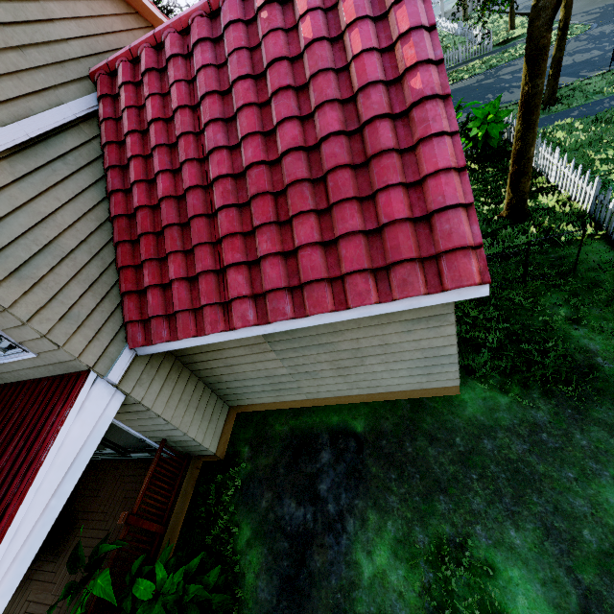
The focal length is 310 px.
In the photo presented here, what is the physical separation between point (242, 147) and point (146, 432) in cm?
546

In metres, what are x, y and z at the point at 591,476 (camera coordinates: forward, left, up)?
(4.36, -4.04, -2.40)

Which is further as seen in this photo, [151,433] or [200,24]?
[151,433]

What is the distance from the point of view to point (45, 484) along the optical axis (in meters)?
3.71

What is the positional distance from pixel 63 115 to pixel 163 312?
10.9 feet

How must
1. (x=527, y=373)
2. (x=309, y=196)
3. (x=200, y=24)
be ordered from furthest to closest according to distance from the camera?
(x=527, y=373) → (x=200, y=24) → (x=309, y=196)

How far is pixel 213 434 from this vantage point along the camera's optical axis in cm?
657

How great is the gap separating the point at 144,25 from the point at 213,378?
26.1ft

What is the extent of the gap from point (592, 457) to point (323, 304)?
4.59 metres

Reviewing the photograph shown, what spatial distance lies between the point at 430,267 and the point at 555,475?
3.86 m

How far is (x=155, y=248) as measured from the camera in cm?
480

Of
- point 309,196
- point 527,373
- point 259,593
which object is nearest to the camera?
point 309,196

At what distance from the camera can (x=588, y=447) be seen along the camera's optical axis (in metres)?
4.58

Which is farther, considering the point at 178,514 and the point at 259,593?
the point at 178,514

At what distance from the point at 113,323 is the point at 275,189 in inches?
130

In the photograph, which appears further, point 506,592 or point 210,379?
point 210,379

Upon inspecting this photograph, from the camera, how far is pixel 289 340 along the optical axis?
206 inches

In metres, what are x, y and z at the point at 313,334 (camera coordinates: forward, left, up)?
(5.03, -0.10, -0.45)

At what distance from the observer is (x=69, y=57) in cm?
498

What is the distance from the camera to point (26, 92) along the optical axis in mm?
4262

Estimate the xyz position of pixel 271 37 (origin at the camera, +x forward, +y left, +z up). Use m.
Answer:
(4.10, 0.48, 3.60)

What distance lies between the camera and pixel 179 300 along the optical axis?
4.55 meters

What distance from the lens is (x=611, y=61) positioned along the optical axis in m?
12.9
